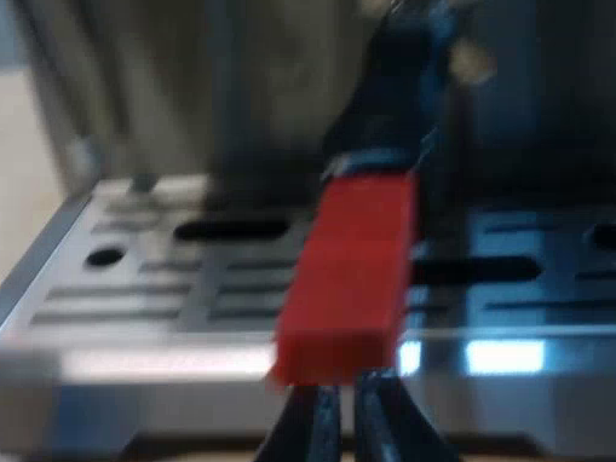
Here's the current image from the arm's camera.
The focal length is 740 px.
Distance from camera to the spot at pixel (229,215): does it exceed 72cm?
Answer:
no
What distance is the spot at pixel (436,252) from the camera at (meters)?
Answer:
Roughly 0.303m from the viewpoint.
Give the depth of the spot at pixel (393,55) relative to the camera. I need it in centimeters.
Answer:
Estimated at 20.4cm.
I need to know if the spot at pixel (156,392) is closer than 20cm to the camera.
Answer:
no
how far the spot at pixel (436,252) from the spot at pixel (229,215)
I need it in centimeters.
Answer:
About 10.6cm, straight-line.
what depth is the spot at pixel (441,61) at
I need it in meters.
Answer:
About 0.206m.
